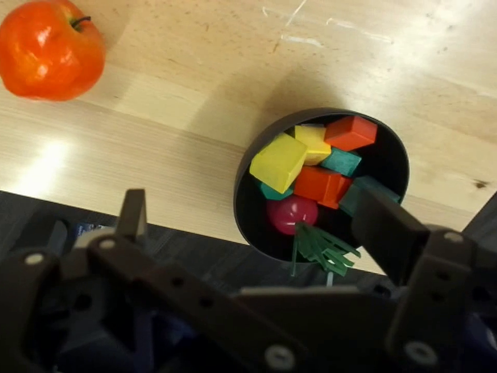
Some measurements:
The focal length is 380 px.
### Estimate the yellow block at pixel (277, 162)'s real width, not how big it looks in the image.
~1.6 inches.

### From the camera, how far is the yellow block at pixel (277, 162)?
~13.9 inches.

